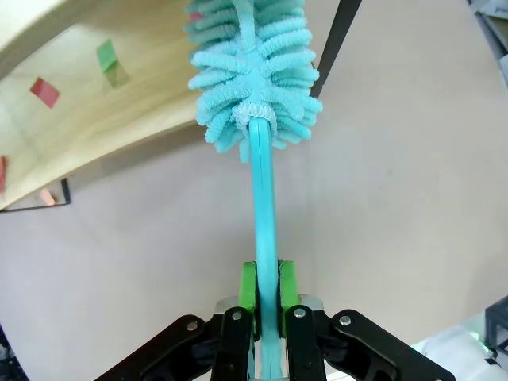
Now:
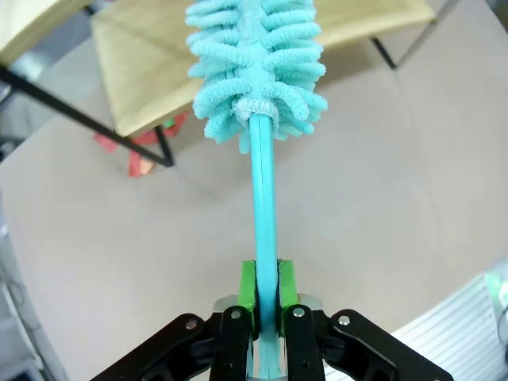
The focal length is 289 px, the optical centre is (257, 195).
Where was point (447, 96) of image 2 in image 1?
[374, 163]
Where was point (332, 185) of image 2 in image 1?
[199, 251]
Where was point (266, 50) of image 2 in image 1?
moved
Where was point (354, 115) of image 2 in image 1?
[236, 179]
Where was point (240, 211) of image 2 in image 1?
[116, 257]
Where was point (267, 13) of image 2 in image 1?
moved
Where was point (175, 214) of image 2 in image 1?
[70, 246]
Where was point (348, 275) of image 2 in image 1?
hidden
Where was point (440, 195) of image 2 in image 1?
[327, 281]
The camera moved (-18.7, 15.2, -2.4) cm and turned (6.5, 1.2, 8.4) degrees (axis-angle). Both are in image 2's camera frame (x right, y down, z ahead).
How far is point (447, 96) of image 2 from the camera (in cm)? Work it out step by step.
Match in image 1: (374, 163)
Lens distortion: too large to triangulate
Estimated depth ≈ 41.5 cm
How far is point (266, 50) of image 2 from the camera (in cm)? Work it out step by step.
Match in image 1: it moved, so can't triangulate
Estimated depth ≈ 11.8 cm
